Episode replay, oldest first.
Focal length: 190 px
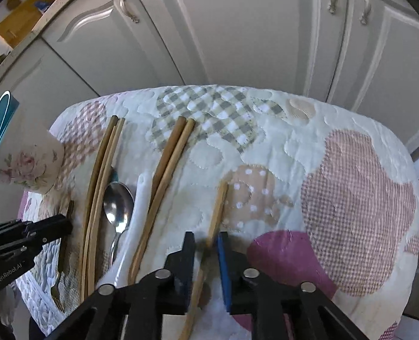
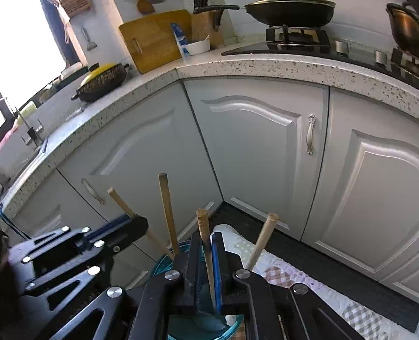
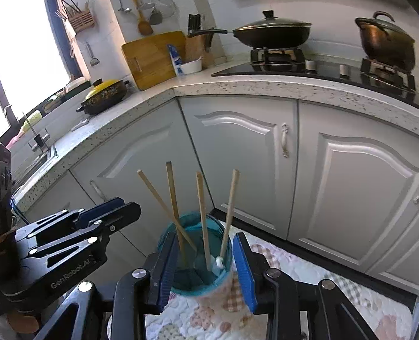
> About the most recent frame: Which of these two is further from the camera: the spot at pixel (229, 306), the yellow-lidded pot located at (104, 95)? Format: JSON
{"result": "yellow-lidded pot located at (104, 95)"}
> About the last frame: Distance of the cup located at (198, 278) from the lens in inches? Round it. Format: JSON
{"result_in": 9}
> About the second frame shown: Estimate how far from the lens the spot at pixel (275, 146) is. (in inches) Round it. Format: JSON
{"result_in": 19}
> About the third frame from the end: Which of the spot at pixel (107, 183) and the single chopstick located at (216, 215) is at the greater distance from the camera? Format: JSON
{"result": "spot at pixel (107, 183)"}
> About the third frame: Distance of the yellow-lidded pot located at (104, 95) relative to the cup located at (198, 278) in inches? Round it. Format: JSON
{"result_in": 33}
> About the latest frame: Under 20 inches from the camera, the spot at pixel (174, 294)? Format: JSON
{"result": true}
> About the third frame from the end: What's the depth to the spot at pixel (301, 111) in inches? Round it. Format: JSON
{"result_in": 6}
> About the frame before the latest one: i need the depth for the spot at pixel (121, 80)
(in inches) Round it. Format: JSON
{"result_in": 27}
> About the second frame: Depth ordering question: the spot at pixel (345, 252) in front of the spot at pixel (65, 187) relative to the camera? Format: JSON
{"result": false}
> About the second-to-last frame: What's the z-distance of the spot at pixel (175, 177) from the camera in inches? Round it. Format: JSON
{"result_in": 27}
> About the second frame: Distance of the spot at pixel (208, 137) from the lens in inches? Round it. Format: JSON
{"result_in": 28}
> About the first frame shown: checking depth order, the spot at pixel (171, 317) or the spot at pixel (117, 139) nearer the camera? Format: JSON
{"result": "spot at pixel (171, 317)"}
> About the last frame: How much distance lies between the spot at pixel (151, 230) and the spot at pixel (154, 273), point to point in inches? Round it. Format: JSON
{"result_in": 29}
